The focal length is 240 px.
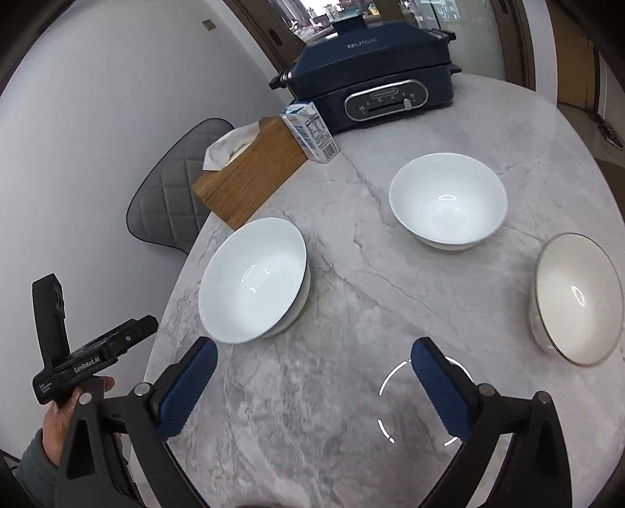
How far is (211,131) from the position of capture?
0.66 m

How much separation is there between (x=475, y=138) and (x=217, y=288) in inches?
18.45

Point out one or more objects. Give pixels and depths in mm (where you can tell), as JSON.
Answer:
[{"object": "wide shallow white ceramic bowl", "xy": [254, 279], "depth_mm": 337}, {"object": "wooden tissue box", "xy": [250, 172], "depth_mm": 404}, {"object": "cream silver-rimmed bowl", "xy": [574, 299]}, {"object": "deeper white bowl", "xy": [449, 199], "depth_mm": 248}]

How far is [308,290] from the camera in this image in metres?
0.28

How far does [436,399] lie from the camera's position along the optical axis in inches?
3.10

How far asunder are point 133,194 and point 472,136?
1030 mm

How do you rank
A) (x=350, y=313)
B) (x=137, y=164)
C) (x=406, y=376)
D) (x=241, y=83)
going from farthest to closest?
1. (x=241, y=83)
2. (x=137, y=164)
3. (x=350, y=313)
4. (x=406, y=376)

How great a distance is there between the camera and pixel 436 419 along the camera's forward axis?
161 millimetres

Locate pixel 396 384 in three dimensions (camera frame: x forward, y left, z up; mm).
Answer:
(196, -77, -105)

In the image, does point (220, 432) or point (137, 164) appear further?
point (137, 164)

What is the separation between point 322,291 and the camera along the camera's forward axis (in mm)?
290

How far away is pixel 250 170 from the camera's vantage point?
401 mm

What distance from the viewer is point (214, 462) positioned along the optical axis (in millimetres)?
236

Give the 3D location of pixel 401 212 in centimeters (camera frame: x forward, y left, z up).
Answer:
(23.5, -9.2, 6.1)

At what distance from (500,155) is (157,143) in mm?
1107

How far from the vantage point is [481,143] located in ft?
0.90

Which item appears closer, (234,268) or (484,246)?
(484,246)

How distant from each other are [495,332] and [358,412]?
5.98 inches
